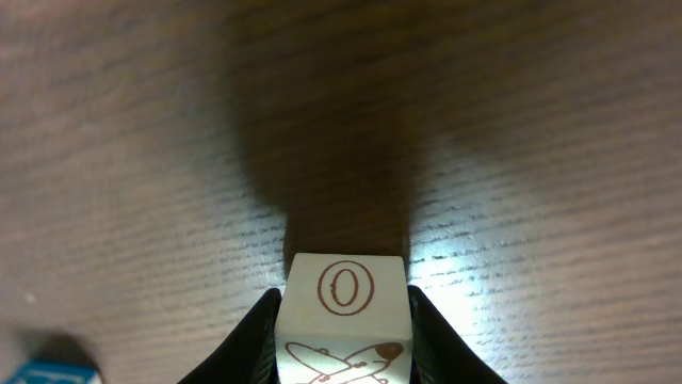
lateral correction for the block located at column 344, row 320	0.2 cm right.
